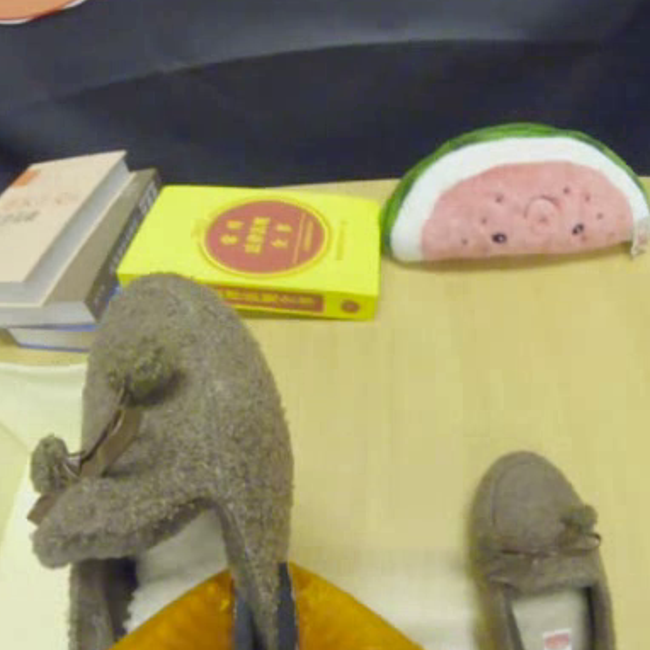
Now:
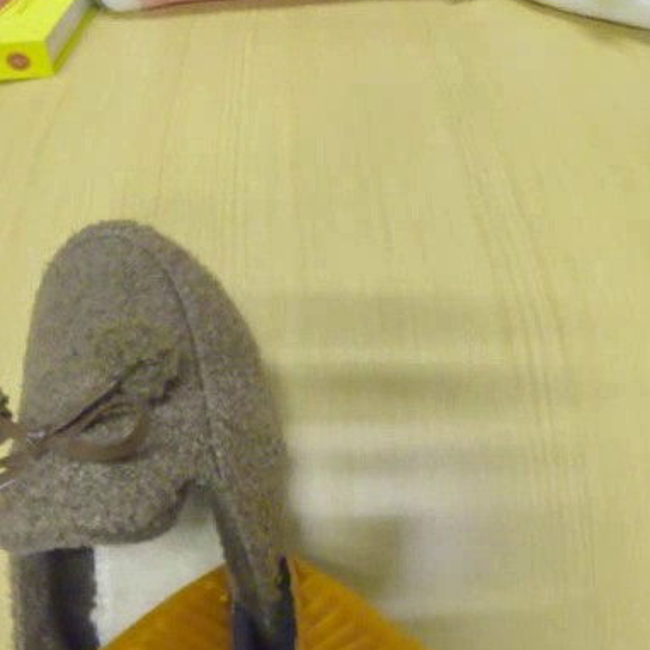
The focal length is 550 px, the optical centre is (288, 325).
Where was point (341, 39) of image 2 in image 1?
[573, 302]
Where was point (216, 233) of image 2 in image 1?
[544, 455]
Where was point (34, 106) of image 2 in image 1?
[365, 347]
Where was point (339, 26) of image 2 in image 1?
[568, 288]
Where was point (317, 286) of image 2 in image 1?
[603, 483]
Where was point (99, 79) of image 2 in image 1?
[408, 325]
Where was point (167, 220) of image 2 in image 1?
[513, 446]
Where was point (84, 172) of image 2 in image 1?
[444, 409]
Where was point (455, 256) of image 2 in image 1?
out of view
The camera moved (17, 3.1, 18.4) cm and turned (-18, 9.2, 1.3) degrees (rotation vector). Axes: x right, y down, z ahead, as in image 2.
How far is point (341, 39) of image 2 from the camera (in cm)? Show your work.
Match in image 1: (573, 302)
Lens distortion: too large to triangulate
Depth ≈ 33.1 cm
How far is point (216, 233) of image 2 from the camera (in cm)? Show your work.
Match in image 1: (544, 455)
Lens distortion: too large to triangulate
Depth ≈ 24.9 cm
